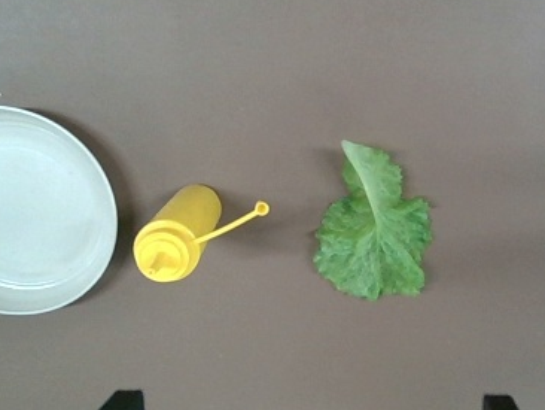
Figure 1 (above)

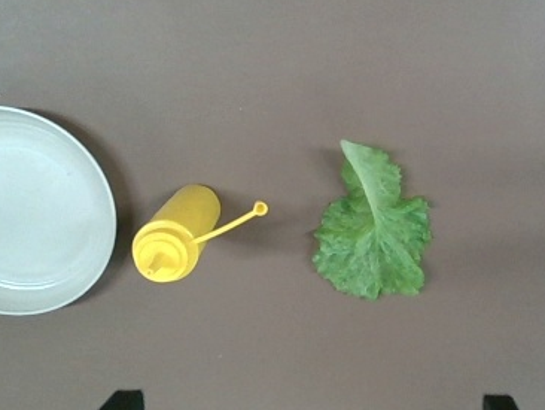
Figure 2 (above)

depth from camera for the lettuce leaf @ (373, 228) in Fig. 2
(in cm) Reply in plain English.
The picture puts the lettuce leaf @ (373, 228) in Fig. 2 at a depth of 54.0 centimetres.

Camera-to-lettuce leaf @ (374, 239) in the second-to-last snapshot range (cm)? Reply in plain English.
The scene depth at the lettuce leaf @ (374, 239) in the second-to-last snapshot is 54.4 centimetres.

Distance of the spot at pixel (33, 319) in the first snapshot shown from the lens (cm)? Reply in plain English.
The distance from the camera to the spot at pixel (33, 319) in the first snapshot shown comes out to 61.6 centimetres.

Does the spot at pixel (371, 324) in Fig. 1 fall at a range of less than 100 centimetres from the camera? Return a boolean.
True

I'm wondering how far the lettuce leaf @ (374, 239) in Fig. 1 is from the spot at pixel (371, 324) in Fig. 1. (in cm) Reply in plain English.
distance from the spot at pixel (371, 324) in Fig. 1 to the lettuce leaf @ (374, 239) in Fig. 1 is roughly 10.1 centimetres

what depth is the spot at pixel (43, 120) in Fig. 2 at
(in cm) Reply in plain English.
From the look of it, the spot at pixel (43, 120) in Fig. 2 is 53.9 centimetres from the camera.

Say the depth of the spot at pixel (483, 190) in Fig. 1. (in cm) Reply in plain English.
The spot at pixel (483, 190) in Fig. 1 lies at roughly 54.4 centimetres from the camera.

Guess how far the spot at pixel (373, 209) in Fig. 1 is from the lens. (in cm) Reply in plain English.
The spot at pixel (373, 209) in Fig. 1 appears at a camera distance of 52.7 centimetres.

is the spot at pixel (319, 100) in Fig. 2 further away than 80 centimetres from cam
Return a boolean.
False

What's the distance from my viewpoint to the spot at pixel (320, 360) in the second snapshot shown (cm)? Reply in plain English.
From where the picture was taken, the spot at pixel (320, 360) in the second snapshot shown is about 60.2 centimetres away.

